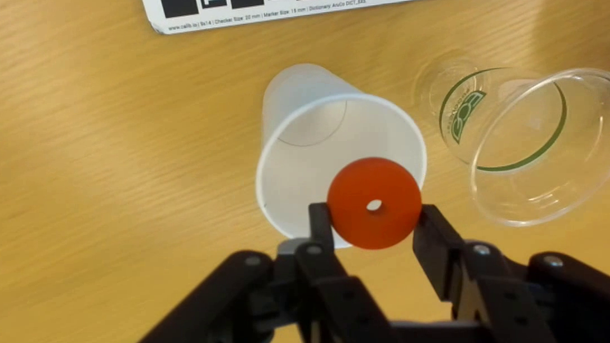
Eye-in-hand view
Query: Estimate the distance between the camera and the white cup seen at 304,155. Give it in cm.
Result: 29.5cm.
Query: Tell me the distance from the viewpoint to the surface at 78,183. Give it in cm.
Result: Estimated at 29.6cm.
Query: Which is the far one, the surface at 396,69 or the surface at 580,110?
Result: The surface at 396,69 is the farther one.
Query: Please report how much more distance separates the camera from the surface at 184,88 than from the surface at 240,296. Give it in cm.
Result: It's 17.3cm farther away.
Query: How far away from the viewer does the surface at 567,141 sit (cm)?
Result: 26.4cm.
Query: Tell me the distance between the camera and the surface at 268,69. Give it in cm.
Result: It's 28.2cm away.
